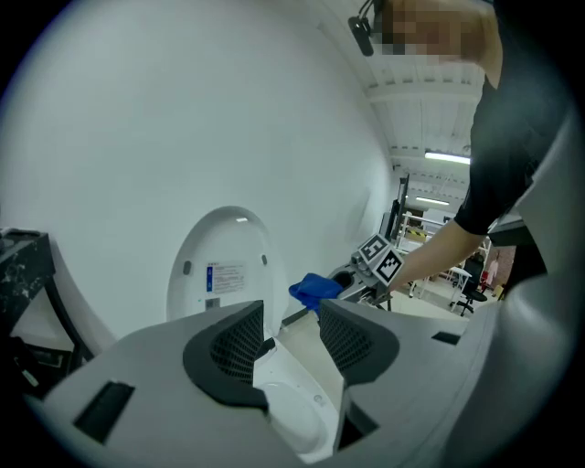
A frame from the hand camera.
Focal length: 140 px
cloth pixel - [315, 292]
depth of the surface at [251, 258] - 48.3 cm
